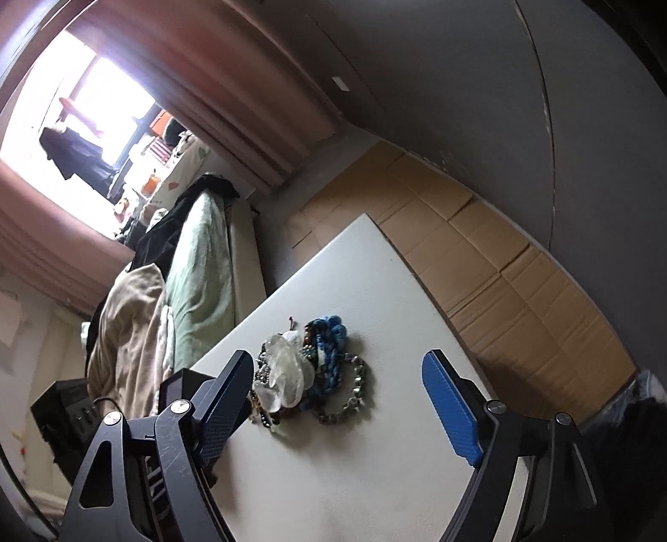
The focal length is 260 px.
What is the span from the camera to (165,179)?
138.7cm

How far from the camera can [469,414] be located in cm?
6.1

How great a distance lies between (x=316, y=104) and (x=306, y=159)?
1.233 ft

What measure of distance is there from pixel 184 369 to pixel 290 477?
0.21 m

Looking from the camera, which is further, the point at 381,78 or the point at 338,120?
the point at 338,120

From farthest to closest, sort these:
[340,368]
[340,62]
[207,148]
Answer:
[207,148] → [340,62] → [340,368]

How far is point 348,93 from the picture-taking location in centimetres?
102.3

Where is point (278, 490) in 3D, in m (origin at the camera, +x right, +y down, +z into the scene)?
(-0.059, 0.227, 0.195)

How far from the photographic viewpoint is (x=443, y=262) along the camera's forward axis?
70.4 cm

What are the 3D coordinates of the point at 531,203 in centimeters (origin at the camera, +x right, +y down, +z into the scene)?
(46.0, -16.6, 46.7)

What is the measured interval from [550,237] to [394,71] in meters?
0.60

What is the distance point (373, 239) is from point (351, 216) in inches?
31.35

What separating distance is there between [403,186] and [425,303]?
2.783ft

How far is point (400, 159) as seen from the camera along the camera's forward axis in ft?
3.43

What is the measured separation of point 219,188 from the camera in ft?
3.93

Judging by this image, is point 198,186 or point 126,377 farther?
point 198,186

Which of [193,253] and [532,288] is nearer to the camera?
[532,288]

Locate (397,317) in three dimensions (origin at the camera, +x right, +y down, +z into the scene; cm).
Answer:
(5.5, 4.0, 21.8)

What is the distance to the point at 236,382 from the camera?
0.296 ft

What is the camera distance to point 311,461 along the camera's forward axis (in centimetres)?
19.7

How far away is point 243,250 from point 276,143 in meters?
0.76

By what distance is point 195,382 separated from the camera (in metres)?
0.31

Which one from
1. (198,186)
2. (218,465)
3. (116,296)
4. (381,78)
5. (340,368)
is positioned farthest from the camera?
(198,186)
